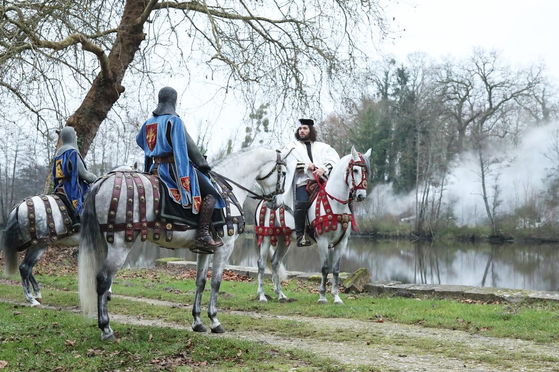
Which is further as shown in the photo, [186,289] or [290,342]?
[186,289]

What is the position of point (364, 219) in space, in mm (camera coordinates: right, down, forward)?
(6411, 2529, 42813)

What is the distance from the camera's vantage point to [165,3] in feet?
45.0

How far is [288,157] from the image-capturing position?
7808 millimetres

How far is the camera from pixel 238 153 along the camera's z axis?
7581mm

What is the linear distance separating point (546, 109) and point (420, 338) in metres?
42.6

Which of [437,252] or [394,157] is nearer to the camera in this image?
[437,252]

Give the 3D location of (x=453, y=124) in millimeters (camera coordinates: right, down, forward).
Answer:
(13928, -4917, 45536)

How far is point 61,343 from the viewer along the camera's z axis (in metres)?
5.76

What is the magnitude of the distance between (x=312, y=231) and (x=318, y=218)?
32 cm

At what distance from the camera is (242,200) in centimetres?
740

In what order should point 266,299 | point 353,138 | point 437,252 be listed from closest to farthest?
point 266,299
point 437,252
point 353,138

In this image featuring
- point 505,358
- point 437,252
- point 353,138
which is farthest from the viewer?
point 353,138

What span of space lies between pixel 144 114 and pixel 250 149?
28.7 feet

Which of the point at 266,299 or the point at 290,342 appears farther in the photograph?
the point at 266,299

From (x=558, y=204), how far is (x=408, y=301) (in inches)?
1234

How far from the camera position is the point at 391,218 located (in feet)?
138

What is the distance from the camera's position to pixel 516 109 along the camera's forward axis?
44871 mm

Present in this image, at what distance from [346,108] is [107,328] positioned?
413 inches

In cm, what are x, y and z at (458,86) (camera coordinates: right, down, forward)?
(1411, -787, 4476)

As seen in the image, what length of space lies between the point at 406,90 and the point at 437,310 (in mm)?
40095

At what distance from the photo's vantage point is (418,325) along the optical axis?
787cm

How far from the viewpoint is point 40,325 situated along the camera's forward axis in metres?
6.60
